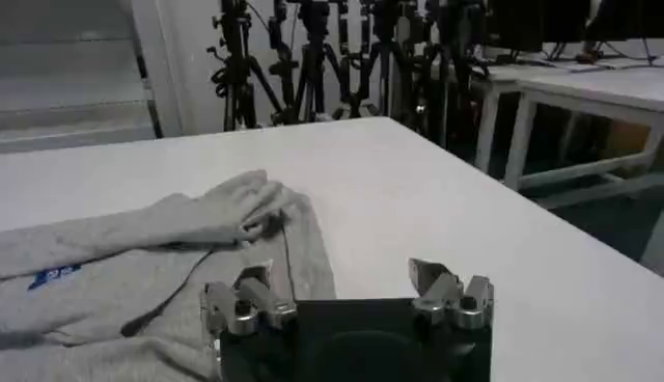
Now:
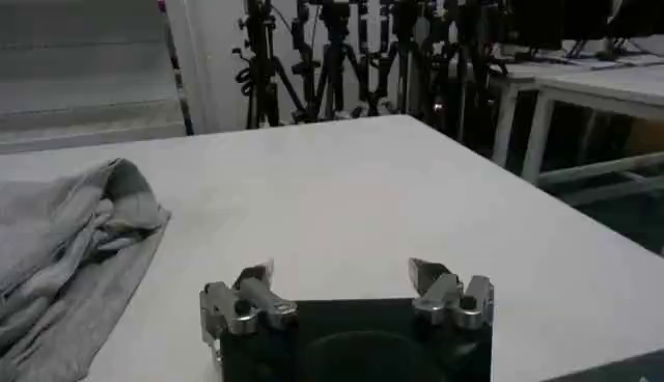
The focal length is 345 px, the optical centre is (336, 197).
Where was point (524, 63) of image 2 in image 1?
[505, 65]
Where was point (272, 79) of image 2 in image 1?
[248, 79]
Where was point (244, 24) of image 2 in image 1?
[218, 22]
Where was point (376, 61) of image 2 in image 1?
[357, 62]
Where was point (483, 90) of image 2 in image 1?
[466, 92]
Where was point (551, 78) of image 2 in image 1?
[533, 80]
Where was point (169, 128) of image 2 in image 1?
[138, 130]
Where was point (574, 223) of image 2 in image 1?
[562, 235]
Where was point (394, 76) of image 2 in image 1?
[376, 77]
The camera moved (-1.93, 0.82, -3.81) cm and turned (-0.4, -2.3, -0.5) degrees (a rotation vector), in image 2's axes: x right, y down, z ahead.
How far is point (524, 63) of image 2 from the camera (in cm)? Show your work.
Same point in image 1: (505, 65)
Lens distortion: small
Without the rotation = (505, 65) rotated by (0.4, 2.3, 0.5) degrees = (524, 61)
Shift in y = 61 − 63 = -2 px, too small to triangulate
Estimated depth ≈ 149.9 cm
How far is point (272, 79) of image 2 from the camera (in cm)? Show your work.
Same point in image 1: (248, 79)
Lens distortion: small
Without the rotation = (248, 79) rotated by (0.4, 2.3, 0.5) degrees = (263, 77)
Shift in x = 263 − 272 = -9 px, too small to triangulate
Estimated depth ≈ 105.6 cm
